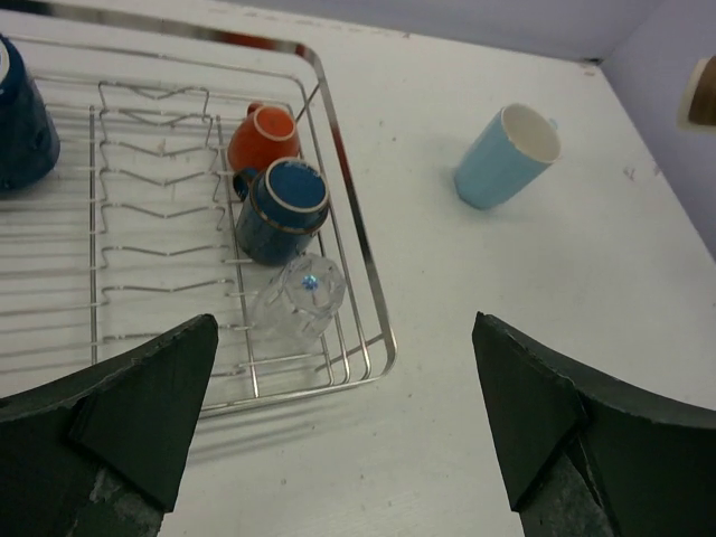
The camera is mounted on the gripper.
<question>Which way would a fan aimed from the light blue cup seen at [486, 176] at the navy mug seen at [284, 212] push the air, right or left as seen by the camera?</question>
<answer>left</answer>
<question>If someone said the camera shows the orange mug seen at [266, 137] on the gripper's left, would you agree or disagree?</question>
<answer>agree</answer>
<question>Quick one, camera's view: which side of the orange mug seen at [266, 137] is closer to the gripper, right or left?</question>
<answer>right</answer>
